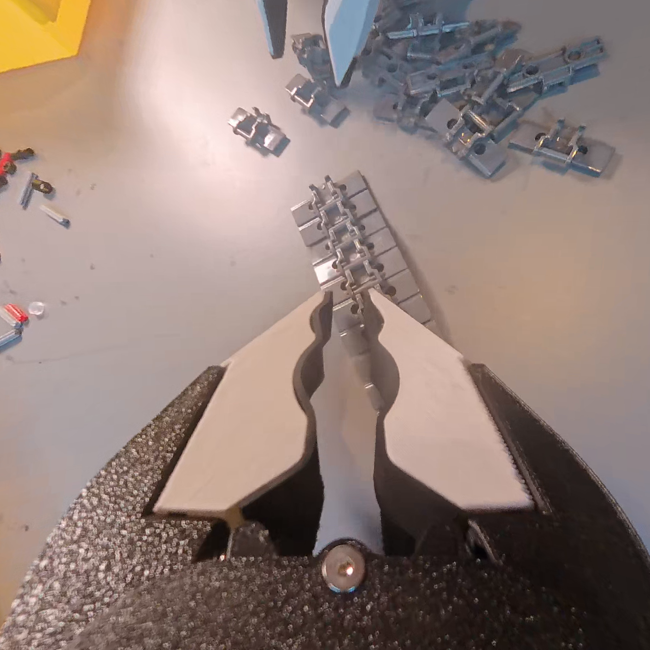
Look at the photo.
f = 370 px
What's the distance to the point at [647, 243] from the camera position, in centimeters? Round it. approximately 13 centimeters
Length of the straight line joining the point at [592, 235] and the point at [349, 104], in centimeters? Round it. approximately 13 centimeters
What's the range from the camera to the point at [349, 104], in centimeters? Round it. approximately 19 centimeters
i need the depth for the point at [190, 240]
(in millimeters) approximately 209 millimeters
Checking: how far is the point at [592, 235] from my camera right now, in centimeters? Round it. approximately 14 centimeters
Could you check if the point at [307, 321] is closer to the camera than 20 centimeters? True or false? true
